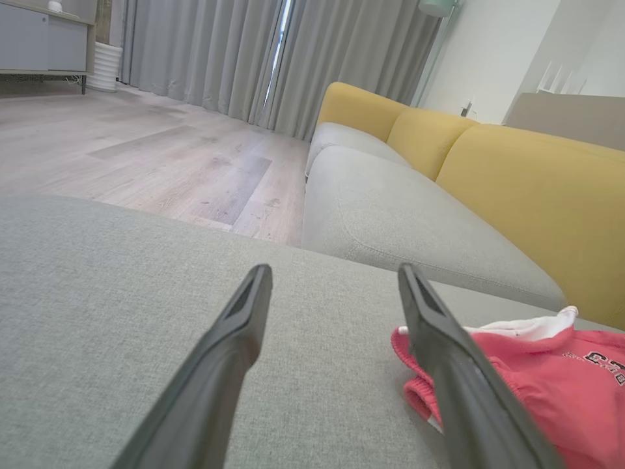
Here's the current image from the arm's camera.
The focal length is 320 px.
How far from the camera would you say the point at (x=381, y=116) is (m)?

2.64 m.

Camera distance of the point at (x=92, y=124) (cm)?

186 cm.

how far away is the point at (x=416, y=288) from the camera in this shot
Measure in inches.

4 in.

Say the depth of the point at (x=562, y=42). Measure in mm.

1532 mm.

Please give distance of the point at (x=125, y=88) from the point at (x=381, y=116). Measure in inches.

95 in.

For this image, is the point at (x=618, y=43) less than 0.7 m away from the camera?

No.

